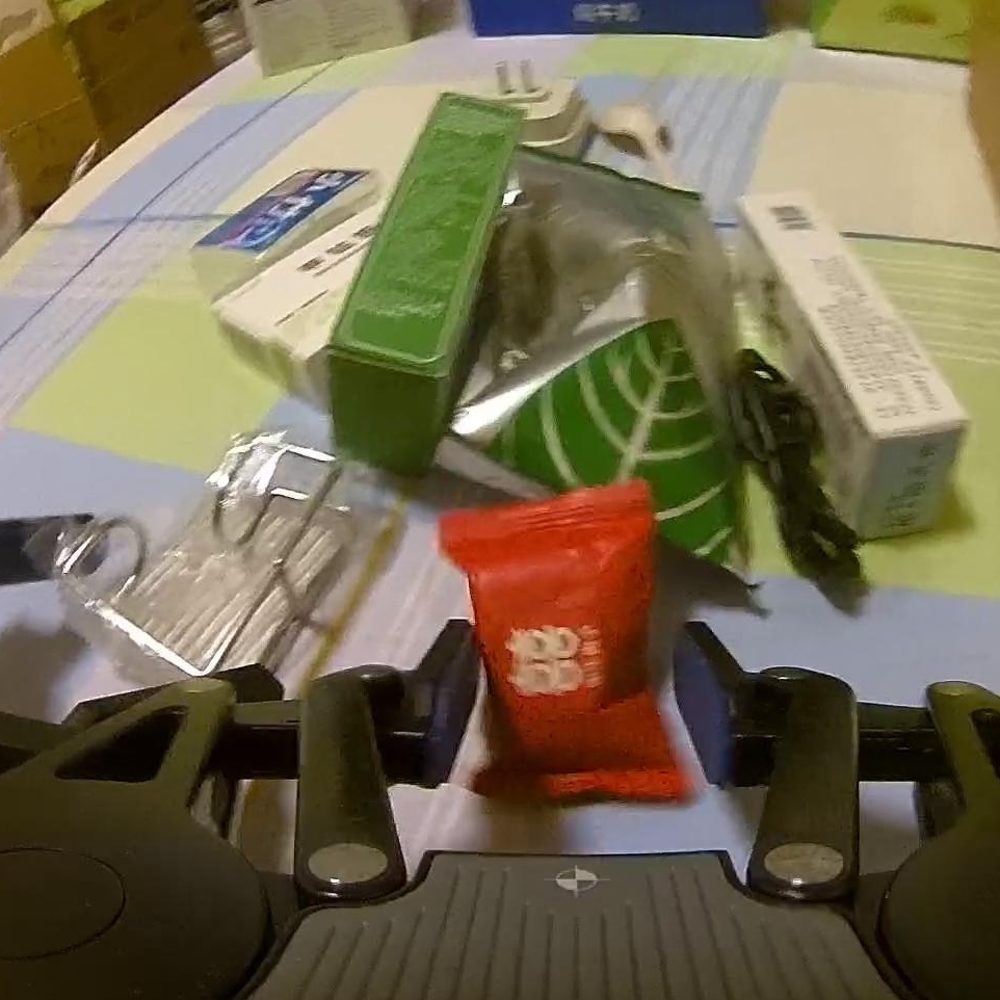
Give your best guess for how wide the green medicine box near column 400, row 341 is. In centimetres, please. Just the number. 3.2
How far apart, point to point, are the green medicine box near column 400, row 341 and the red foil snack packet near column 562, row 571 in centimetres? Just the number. 8.0
